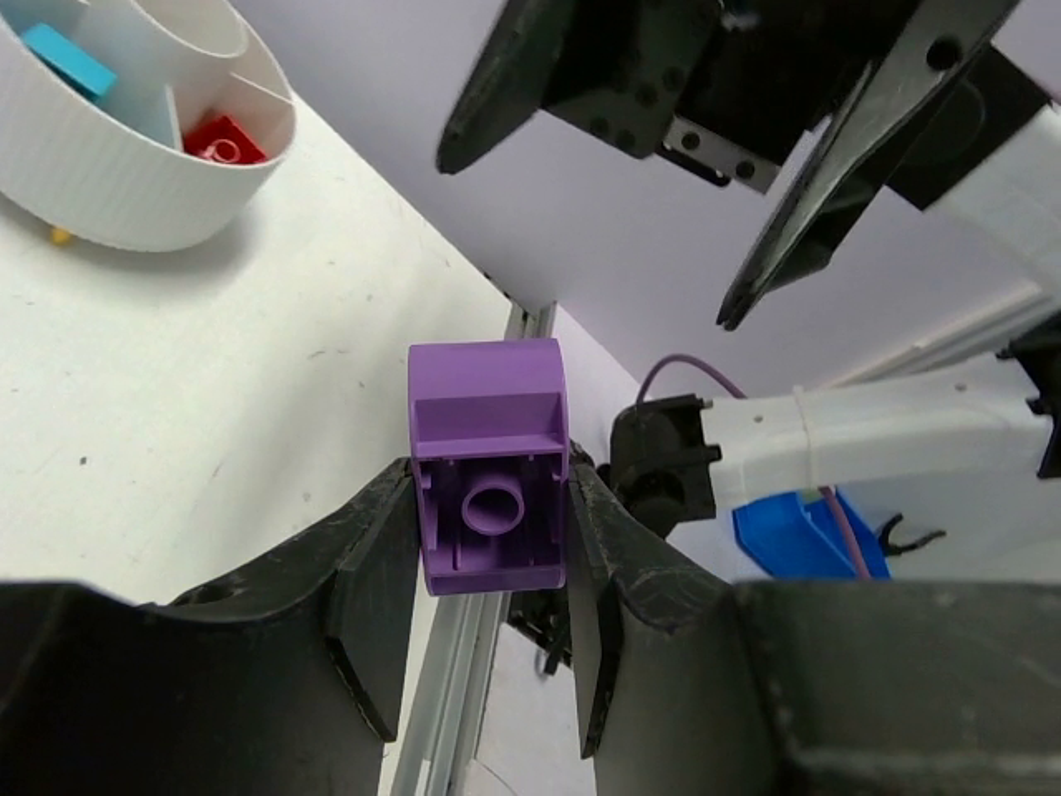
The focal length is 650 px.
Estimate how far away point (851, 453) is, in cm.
40.9
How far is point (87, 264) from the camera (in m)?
0.334
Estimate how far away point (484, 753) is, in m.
0.376
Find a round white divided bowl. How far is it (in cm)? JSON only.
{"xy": [105, 169], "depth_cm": 28.6}
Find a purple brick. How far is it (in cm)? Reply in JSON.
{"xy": [488, 402], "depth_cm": 13.0}
